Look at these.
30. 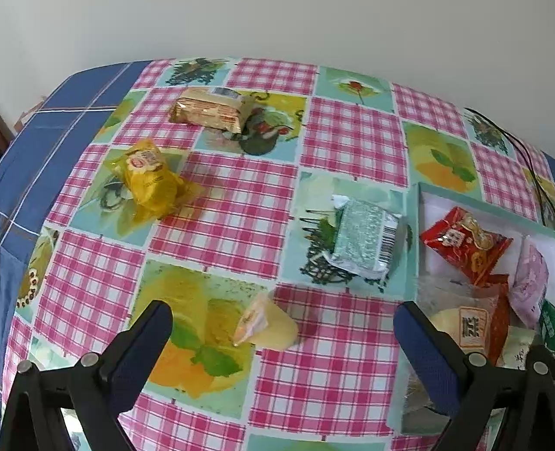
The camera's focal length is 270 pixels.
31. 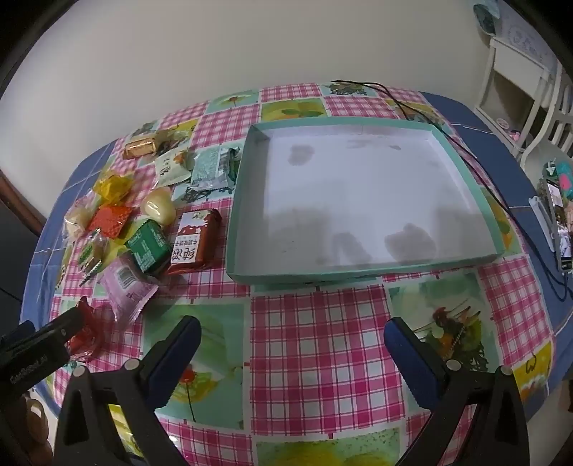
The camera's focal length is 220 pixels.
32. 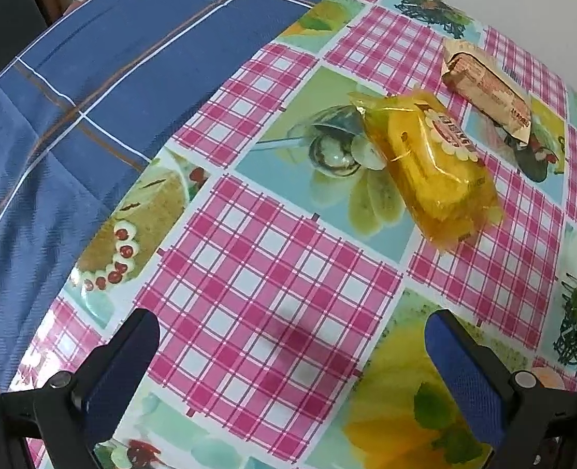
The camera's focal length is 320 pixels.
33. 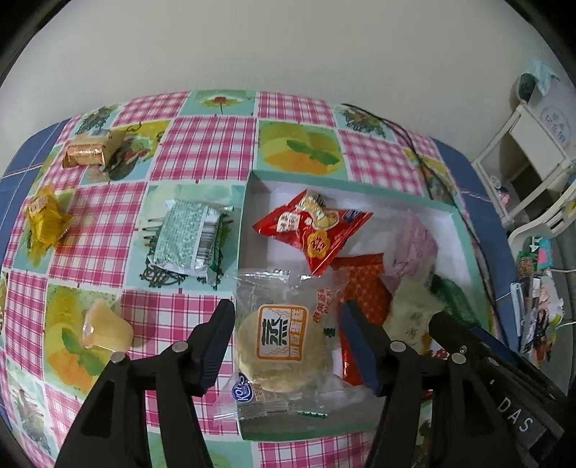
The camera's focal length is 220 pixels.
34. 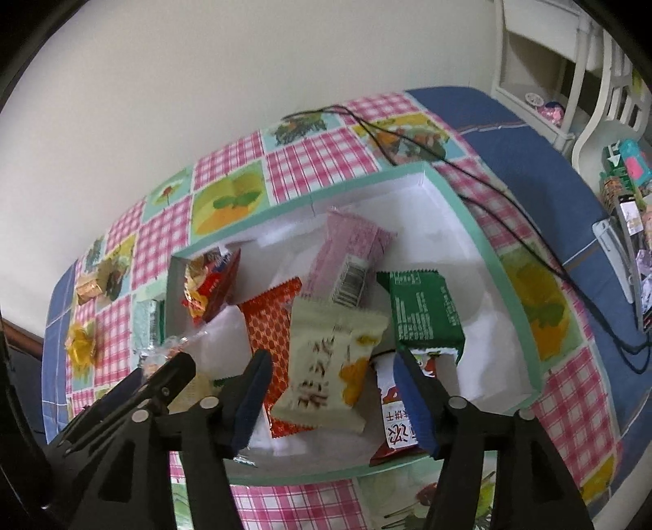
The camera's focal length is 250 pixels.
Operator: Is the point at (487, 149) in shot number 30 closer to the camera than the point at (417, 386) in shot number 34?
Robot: no
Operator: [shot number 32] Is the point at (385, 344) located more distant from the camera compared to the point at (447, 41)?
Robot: no
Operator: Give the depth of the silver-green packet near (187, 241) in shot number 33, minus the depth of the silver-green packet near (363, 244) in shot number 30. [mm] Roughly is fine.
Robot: -43 millimetres
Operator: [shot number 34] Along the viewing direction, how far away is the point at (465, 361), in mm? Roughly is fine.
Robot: roughly 163 millimetres
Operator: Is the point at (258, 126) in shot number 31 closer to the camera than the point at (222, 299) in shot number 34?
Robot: no
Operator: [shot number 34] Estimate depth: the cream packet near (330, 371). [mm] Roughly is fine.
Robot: roughly 156 millimetres
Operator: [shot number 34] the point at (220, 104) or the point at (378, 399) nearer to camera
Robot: the point at (378, 399)
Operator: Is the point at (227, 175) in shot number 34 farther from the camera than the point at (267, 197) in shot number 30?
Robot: yes
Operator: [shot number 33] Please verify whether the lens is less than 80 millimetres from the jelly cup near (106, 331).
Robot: no
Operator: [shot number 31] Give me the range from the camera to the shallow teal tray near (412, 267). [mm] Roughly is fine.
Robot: roughly 167 millimetres
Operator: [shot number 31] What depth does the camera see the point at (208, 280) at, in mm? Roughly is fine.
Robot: roughly 207 millimetres
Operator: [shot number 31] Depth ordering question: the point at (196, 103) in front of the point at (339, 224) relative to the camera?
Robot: no
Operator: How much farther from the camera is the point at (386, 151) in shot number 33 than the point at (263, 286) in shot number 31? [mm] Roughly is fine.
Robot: 103 millimetres
